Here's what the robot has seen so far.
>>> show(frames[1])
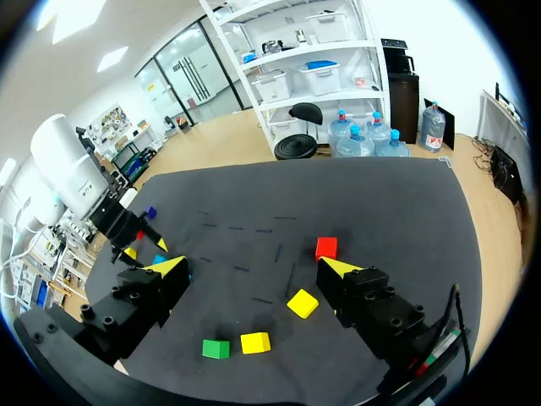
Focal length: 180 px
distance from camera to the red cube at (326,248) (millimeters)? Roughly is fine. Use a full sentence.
The camera is separated from the red cube at (326,248) by 239mm.
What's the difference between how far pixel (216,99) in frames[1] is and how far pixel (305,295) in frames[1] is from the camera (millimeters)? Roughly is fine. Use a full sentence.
The range offset of pixel (216,99) in frames[1] beyond pixel (305,295) in frames[1] is 3077mm.
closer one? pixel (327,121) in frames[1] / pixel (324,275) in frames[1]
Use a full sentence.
The nearer to the camera, of pixel (327,121) in frames[1] and pixel (324,275) in frames[1], is pixel (324,275) in frames[1].
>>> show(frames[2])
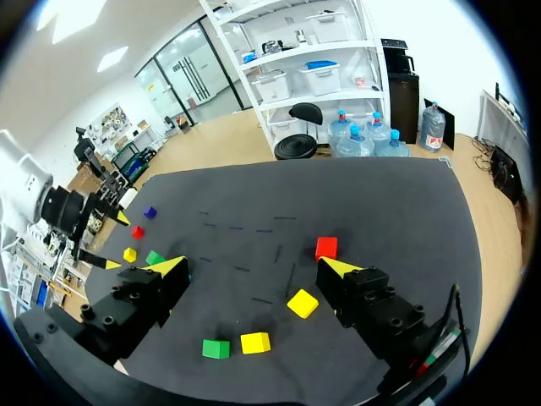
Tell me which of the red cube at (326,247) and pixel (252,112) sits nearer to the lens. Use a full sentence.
Checking the red cube at (326,247) against pixel (252,112), the one with less depth is the red cube at (326,247).
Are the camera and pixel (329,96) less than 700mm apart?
no
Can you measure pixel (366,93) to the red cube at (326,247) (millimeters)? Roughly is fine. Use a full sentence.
Going straight from pixel (366,93) to the red cube at (326,247) covers 1293mm.
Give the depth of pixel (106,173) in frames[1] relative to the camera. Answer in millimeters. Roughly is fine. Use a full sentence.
The z-distance from the camera to pixel (106,173) in frames[1] is 2392mm.
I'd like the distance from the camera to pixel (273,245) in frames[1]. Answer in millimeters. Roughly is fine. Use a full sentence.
Pixel (273,245) in frames[1] has a depth from the camera of 310mm.
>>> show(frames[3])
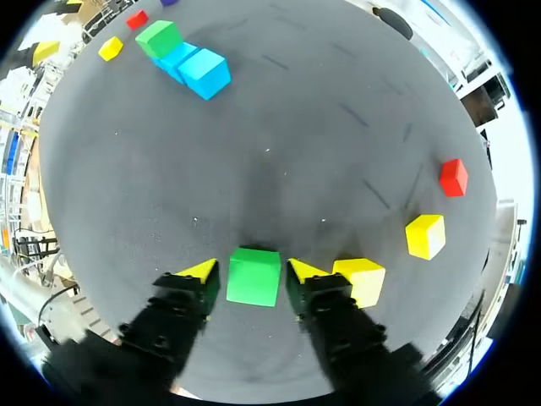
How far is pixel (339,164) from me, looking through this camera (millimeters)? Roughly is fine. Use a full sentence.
Seen from the camera, pixel (339,164) lies at a depth of 127mm.
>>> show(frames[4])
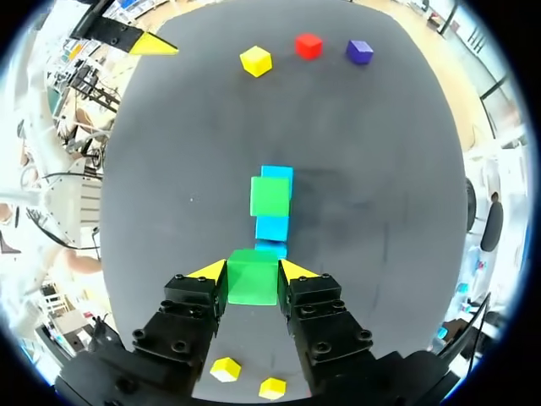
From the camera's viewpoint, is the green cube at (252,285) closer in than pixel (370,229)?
yes
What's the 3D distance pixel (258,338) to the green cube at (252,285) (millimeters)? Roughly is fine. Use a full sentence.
The green cube at (252,285) lies at a distance from pixel (258,338) of about 159mm.
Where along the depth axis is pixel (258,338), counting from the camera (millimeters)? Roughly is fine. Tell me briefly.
The z-distance from the camera to pixel (258,338) is 182mm.
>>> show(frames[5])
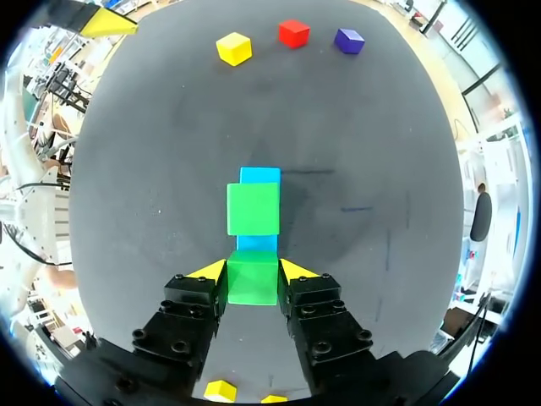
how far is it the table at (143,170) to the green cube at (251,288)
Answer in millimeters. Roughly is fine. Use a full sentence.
The 3D distance between the table at (143,170) and the green cube at (251,288) comes to 165mm.
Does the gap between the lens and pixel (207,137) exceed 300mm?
no
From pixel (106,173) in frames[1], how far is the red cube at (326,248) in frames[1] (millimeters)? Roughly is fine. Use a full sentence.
The red cube at (326,248) in frames[1] lies at a distance from pixel (106,173) in frames[1] of about 3661mm.
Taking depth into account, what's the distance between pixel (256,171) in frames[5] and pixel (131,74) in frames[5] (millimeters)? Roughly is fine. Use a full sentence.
The vector from pixel (256,171) in frames[5] to pixel (131,74) in frames[5] has a length of 282mm.
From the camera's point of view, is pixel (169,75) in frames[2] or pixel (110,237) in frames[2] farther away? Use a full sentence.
Depth comparison of pixel (110,237) in frames[2] and pixel (169,75) in frames[2]: the farther is pixel (169,75) in frames[2].
